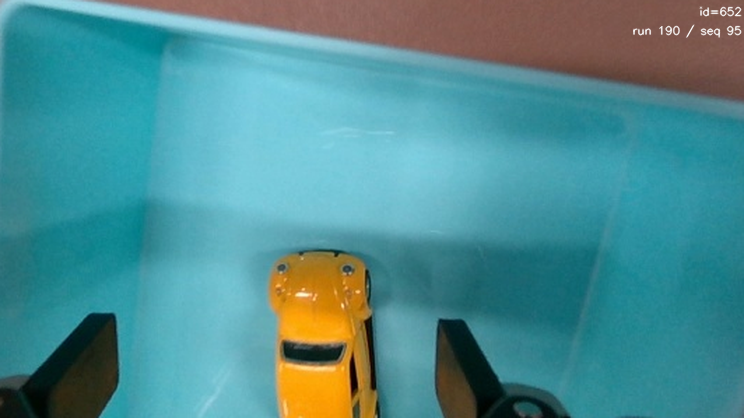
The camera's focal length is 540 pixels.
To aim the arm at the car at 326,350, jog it 16 mm right and 32 mm down.
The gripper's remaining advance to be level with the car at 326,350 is 65 mm.
